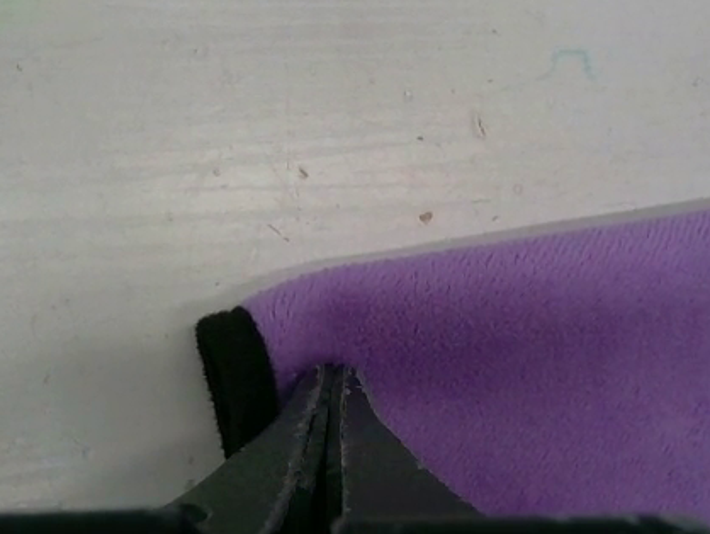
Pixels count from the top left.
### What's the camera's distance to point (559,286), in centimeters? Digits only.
16.7

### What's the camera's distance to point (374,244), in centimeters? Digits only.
16.2

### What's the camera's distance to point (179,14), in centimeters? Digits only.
15.2

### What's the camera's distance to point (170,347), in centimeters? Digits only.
14.6

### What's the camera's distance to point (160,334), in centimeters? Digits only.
14.6

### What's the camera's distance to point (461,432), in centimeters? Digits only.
15.9

